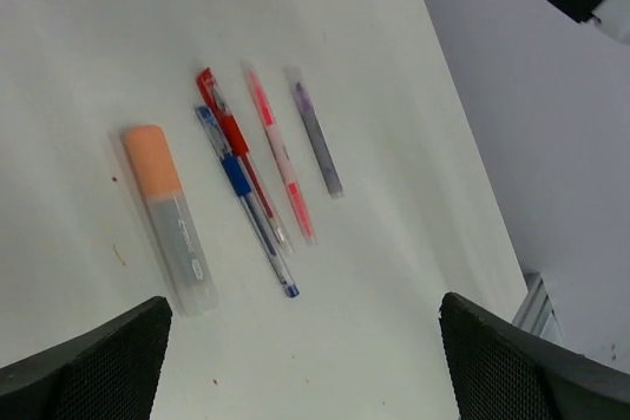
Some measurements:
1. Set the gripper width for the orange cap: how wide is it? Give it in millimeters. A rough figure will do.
Approximately 23 millimetres
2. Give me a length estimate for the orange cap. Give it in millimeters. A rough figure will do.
Approximately 42 millimetres
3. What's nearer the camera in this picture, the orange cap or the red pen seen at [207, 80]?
The orange cap
